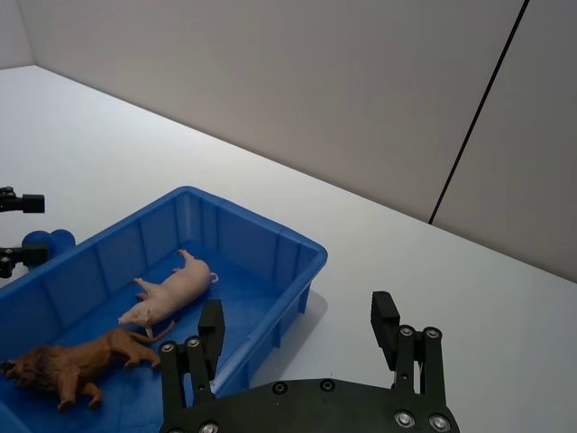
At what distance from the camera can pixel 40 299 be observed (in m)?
0.276

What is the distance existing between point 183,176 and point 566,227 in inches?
20.00

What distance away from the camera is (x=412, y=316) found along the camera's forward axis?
367mm

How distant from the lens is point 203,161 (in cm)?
57.4

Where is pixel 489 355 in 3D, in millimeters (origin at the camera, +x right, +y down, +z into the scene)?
(195, 133, 336)

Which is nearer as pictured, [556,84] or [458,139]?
[556,84]

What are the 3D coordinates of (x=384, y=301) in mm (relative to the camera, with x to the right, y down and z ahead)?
(46, 40, 166)

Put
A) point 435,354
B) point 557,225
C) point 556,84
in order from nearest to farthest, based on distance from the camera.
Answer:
point 435,354 < point 556,84 < point 557,225

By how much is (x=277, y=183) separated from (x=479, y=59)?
0.303m

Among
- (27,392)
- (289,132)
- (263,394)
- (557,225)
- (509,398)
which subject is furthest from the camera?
(289,132)

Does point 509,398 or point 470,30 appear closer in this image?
point 509,398

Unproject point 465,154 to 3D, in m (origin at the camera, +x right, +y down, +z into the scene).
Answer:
(0.225, -0.078, 0.443)

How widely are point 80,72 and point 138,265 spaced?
650mm

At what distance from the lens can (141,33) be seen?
635mm

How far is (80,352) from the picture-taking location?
264 millimetres

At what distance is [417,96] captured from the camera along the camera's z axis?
44.3 centimetres

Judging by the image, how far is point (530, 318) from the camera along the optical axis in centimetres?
37.7

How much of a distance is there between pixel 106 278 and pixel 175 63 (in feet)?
1.458

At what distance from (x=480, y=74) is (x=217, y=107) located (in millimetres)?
412

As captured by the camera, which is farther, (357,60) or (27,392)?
(357,60)

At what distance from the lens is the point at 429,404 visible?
0.104m

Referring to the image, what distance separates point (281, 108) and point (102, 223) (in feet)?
1.016

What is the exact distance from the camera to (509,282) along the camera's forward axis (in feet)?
1.373
